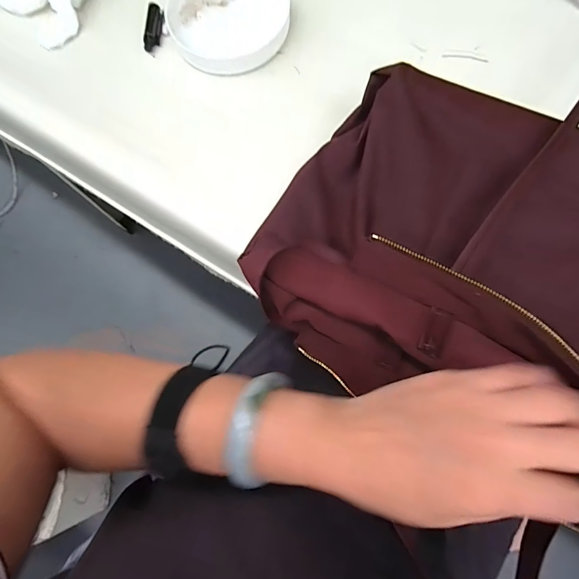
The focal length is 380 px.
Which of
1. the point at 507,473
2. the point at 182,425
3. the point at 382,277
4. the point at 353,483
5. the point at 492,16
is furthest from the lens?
the point at 492,16

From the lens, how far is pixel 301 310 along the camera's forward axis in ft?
0.962

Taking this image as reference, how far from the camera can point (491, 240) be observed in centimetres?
27.1

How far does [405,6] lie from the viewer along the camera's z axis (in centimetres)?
35.9

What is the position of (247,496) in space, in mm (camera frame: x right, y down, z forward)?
(-23, 116, 207)

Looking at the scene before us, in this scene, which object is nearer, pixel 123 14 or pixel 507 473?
pixel 507 473

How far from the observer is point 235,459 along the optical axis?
0.202m

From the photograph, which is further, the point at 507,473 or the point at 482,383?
the point at 482,383

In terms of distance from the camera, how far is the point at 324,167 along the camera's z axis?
293mm

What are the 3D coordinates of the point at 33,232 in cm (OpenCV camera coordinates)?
(-83.6, -18.3, 124.6)

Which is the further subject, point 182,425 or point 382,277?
point 382,277

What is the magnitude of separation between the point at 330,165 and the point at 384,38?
6.33 inches

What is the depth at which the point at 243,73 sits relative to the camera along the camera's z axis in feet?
1.182

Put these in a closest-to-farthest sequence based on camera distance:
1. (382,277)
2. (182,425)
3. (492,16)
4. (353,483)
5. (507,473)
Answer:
(507,473)
(353,483)
(182,425)
(382,277)
(492,16)

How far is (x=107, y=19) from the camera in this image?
14.96 inches

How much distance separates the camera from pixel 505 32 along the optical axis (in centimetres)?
35.0

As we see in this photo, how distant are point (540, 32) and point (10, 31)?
1.638 ft

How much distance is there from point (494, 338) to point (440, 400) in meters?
0.084

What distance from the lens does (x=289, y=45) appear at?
1.187 feet

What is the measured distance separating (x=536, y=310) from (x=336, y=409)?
0.580 feet

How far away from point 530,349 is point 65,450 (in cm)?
28.0

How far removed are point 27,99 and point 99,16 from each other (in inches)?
4.24

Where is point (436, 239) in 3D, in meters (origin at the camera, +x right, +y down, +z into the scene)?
(0.109, -0.036, 0.281)
